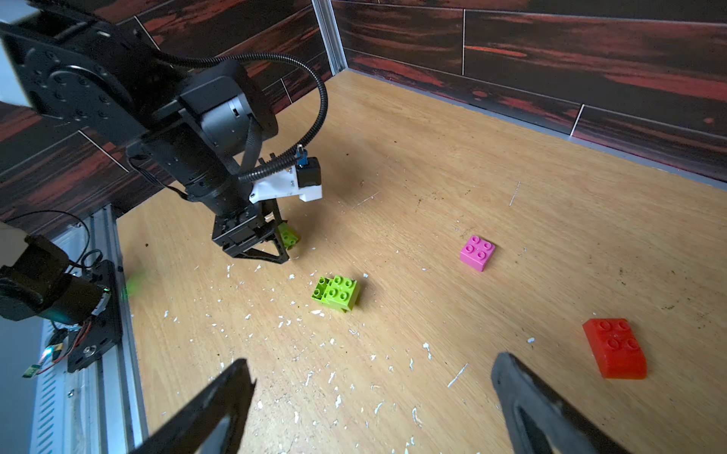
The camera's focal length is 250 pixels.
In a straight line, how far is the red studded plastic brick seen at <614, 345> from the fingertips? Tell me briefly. About 281 mm.
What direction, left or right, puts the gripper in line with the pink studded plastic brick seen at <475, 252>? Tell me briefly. That's right.
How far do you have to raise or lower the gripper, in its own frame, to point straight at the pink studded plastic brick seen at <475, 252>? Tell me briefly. The gripper should go 87 mm down.
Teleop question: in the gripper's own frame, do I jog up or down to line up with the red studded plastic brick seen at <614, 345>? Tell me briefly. It's down in the gripper's frame.
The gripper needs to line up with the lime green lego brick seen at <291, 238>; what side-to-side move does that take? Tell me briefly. Roughly 124 mm left.
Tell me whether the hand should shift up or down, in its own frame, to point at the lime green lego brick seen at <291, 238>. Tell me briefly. Move down.
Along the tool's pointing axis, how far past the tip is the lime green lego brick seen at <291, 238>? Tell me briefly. Approx. 296 mm.
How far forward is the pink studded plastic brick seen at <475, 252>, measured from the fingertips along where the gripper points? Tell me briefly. 215 mm or so.
